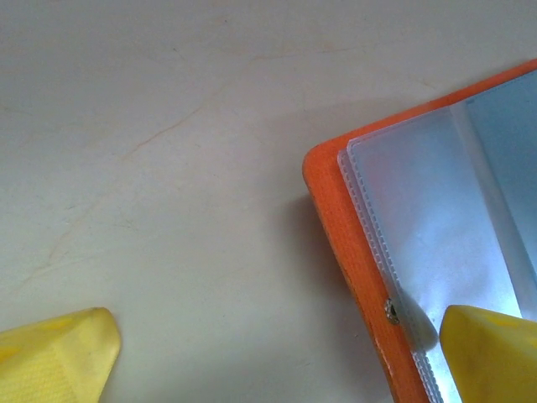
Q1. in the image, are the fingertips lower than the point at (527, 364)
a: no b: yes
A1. a: no

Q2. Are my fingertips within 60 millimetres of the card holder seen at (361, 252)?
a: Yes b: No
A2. a: Yes

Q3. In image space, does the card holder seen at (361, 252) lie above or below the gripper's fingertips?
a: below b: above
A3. b: above

